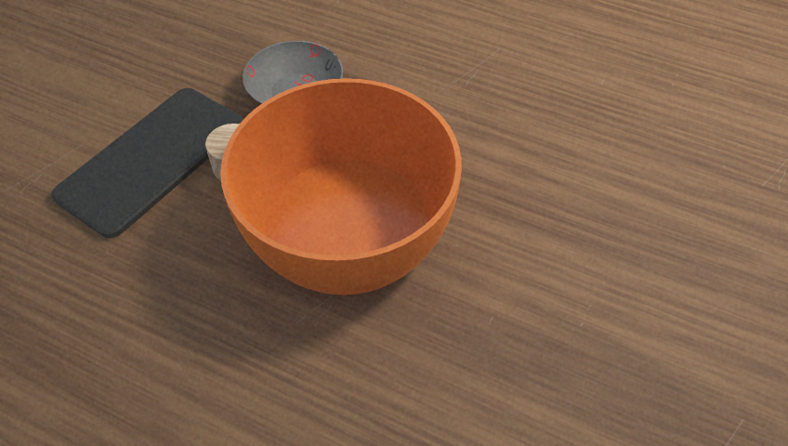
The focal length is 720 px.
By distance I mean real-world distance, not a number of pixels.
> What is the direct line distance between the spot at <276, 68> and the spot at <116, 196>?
Approximately 17.7 centimetres.
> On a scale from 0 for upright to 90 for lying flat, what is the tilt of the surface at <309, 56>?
Approximately 47 deg.
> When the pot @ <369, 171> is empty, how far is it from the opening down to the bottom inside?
Approximately 6.7 centimetres.
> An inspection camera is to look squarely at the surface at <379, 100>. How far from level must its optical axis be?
Approximately 4 deg.
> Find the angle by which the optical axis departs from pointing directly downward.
Approximately 37 deg.
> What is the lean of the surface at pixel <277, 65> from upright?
Approximately 53 deg.
